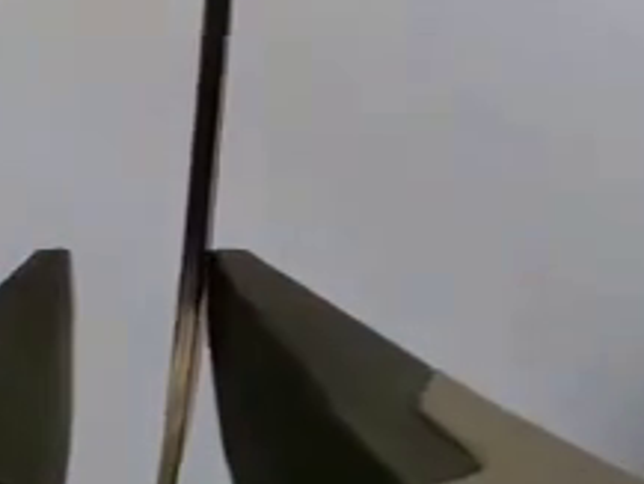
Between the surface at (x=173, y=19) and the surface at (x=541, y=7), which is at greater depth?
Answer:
The surface at (x=173, y=19).
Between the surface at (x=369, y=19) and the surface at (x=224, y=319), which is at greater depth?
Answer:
The surface at (x=369, y=19).
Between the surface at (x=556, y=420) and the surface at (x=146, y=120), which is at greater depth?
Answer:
The surface at (x=146, y=120).
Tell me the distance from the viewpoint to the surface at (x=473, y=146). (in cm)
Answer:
About 28.4 cm.
